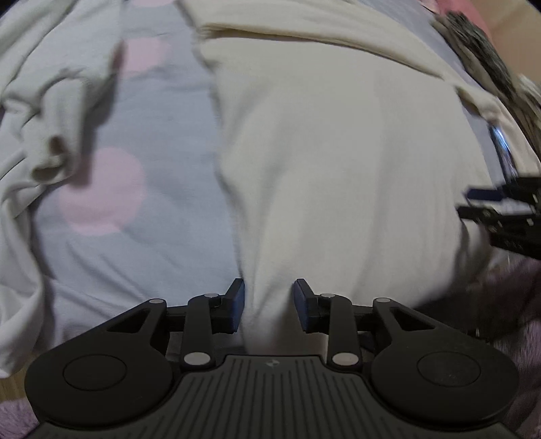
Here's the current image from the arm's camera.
Depth reading at the spot at x=72, y=129?
10.8 cm.

Which is closer to the camera if you compare the spot at x=400, y=108 and the bed at x=162, y=202?
The bed at x=162, y=202 is in front.

If you stretched a string from the bed at x=162, y=202 straight to the spot at x=123, y=51, how long would it be?
Somewhere around 17.8 cm.

